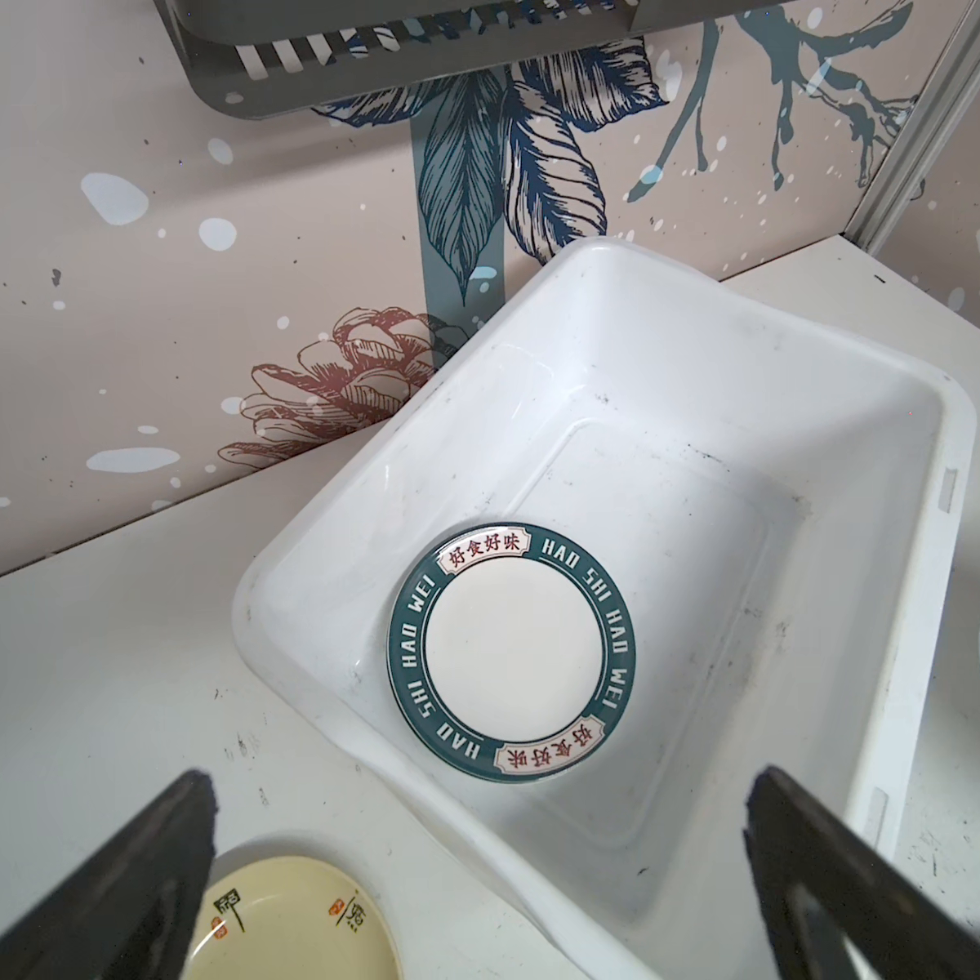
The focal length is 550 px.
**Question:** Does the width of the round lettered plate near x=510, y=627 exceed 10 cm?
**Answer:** Yes

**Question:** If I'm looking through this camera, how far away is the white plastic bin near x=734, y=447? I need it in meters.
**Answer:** 0.514 m

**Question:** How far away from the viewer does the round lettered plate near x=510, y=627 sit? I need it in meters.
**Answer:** 0.417 m

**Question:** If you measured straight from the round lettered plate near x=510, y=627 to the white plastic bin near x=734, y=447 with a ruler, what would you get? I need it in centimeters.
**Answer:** 27.0 cm

